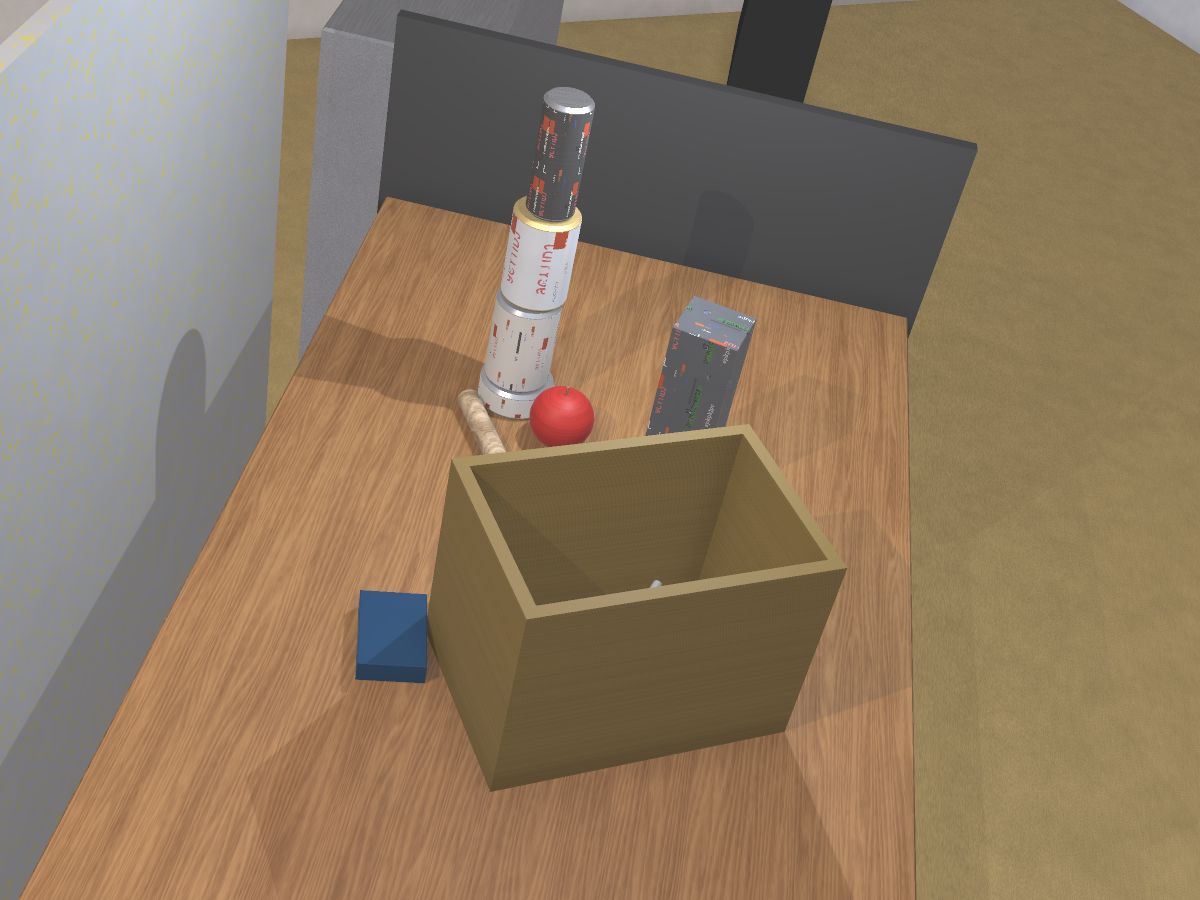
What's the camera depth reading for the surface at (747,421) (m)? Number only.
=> 1.88
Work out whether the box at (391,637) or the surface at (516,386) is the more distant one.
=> surface at (516,386)
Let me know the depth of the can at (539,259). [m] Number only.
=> 1.67
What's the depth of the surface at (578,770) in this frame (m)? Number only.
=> 1.42
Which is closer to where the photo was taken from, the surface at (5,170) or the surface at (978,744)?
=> surface at (5,170)
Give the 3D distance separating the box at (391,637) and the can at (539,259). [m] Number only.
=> 0.45
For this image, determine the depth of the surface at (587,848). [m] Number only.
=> 1.36
